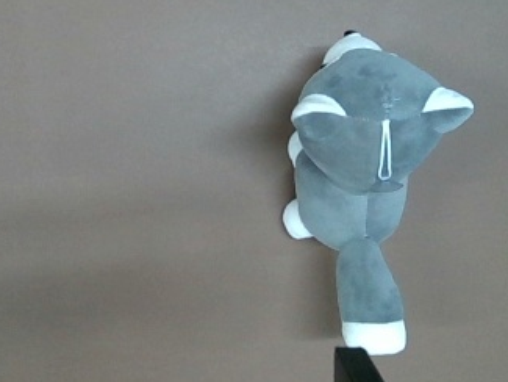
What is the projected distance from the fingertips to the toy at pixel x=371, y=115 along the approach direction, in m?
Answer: In the gripper's forward direction, the gap from the tips to the toy at pixel x=371, y=115 measures 0.297m.
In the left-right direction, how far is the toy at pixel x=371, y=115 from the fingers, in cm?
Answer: The horizontal offset in the image from the tool tip to the toy at pixel x=371, y=115 is 14.5cm right.
